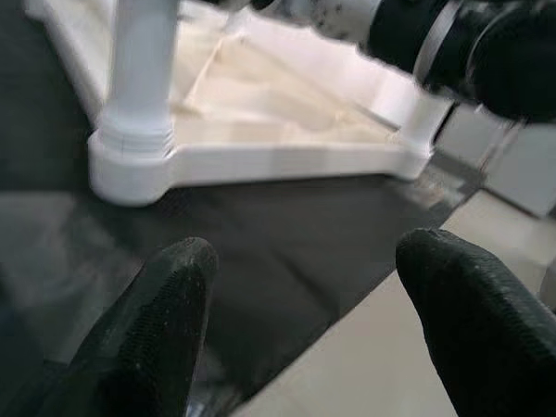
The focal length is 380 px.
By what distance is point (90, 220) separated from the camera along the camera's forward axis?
0.24 m

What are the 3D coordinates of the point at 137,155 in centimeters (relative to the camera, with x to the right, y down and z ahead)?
(-9.3, -3.6, 25.3)

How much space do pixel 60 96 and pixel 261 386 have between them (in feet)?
1.03

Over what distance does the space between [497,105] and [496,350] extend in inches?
8.40

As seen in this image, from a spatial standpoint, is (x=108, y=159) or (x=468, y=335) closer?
(x=468, y=335)

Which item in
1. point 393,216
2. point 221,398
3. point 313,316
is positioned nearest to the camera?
point 221,398

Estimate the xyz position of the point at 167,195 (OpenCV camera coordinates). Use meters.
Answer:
(-0.081, -0.009, 0.280)

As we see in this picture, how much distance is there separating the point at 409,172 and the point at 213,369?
37.5cm

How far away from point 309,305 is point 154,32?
195 mm

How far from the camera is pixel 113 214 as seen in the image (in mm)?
246

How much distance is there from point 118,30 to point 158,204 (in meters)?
0.12

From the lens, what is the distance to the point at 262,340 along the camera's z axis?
20.7cm

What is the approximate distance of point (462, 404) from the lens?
7.3 cm

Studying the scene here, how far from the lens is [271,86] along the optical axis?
505 millimetres

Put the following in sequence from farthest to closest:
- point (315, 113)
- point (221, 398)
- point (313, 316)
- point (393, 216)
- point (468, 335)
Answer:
point (315, 113), point (393, 216), point (313, 316), point (221, 398), point (468, 335)

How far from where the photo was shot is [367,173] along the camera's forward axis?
452 mm

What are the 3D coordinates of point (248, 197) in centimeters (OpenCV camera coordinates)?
(-2.4, -0.9, 31.7)

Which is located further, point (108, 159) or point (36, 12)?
point (36, 12)

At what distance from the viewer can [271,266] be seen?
0.26 m

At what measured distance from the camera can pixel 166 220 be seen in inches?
10.19

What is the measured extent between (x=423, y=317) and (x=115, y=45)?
0.793 ft

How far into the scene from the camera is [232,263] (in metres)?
0.25

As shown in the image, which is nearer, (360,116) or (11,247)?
(11,247)
